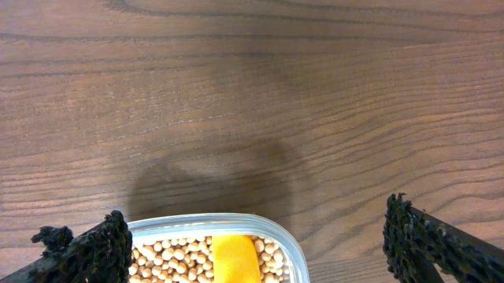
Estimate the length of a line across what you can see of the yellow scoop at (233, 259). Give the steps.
Physical span ≈ 3.0 cm
Edges: (213, 260), (256, 258)
Span in the image = √((256 − 213)² + (260 − 258)²) = 43 px
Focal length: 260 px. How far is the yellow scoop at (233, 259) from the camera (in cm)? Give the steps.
Depth = focal length × physical span ÷ span in the image = 260 × 3.0 ÷ 43 = 18.1 cm
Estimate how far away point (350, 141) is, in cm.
24.1
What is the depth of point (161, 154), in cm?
23.0
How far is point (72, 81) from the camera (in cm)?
22.6
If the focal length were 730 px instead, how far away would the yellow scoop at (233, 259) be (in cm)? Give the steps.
Depth = focal length × physical span ÷ span in the image = 730 × 3.0 ÷ 43 = 50.9 cm
